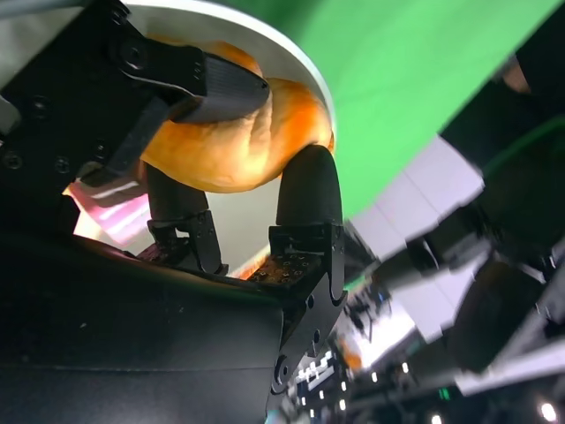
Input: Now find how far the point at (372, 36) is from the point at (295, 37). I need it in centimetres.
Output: 8.8
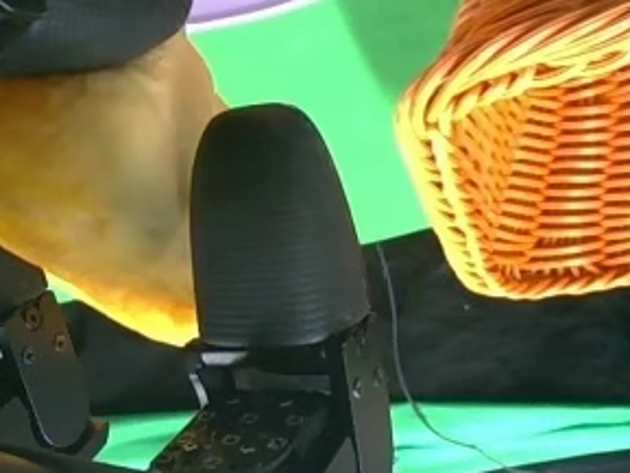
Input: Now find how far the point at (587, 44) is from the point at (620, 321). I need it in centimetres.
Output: 65.2
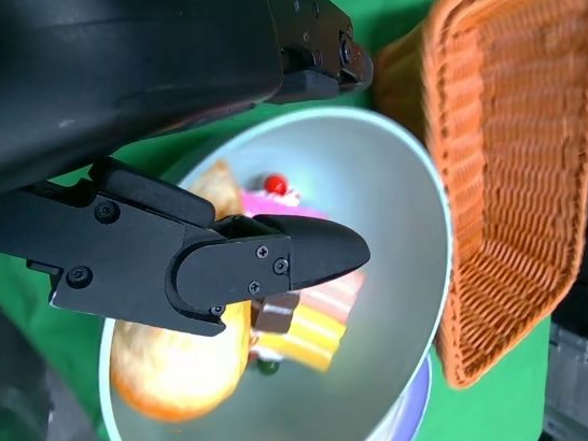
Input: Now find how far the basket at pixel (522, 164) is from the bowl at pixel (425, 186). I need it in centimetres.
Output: 19.3
